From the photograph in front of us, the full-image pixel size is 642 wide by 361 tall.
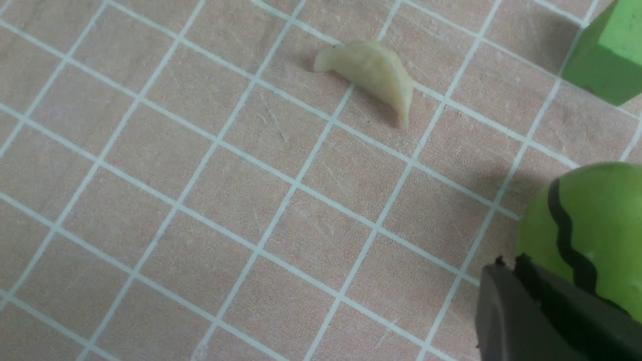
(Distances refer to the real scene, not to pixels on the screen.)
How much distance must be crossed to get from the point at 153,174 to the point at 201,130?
36 millimetres

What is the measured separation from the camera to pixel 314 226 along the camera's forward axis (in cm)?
24.4

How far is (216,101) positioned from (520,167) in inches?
6.81

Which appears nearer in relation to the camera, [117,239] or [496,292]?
[496,292]

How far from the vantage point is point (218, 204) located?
0.808 feet

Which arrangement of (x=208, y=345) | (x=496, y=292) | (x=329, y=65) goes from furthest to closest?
(x=329, y=65) → (x=208, y=345) → (x=496, y=292)

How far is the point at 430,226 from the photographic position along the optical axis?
24.4 centimetres

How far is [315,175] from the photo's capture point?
249 millimetres

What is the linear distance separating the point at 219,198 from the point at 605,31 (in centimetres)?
21.5

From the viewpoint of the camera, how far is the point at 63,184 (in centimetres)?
24.8

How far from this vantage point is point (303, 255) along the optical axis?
24.1cm

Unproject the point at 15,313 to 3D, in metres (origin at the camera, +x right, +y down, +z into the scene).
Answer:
(-0.163, 0.064, 0.235)

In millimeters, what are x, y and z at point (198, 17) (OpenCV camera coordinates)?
(-77, -100, 266)

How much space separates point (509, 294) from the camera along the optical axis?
9.4 cm

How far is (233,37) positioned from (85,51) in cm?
8.5

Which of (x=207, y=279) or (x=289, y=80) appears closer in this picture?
(x=207, y=279)

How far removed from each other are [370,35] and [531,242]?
0.146 metres

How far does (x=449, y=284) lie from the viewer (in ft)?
0.783

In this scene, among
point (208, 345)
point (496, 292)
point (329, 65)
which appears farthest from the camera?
point (329, 65)

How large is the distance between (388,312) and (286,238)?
6.6 cm

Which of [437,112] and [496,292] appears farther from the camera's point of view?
[437,112]

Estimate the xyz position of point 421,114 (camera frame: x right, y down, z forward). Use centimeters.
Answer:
(5.1, -4.2, 25.6)

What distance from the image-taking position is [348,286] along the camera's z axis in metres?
0.238
